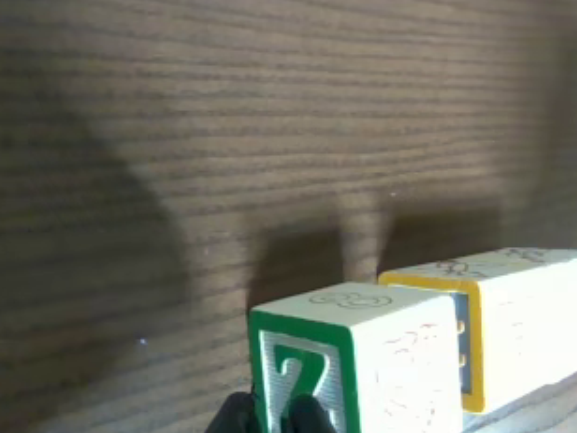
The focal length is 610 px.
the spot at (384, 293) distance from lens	13 centimetres.
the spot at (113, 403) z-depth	11 centimetres.
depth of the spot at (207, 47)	12 centimetres.
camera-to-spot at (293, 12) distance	14 centimetres.
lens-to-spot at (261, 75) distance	13 centimetres.
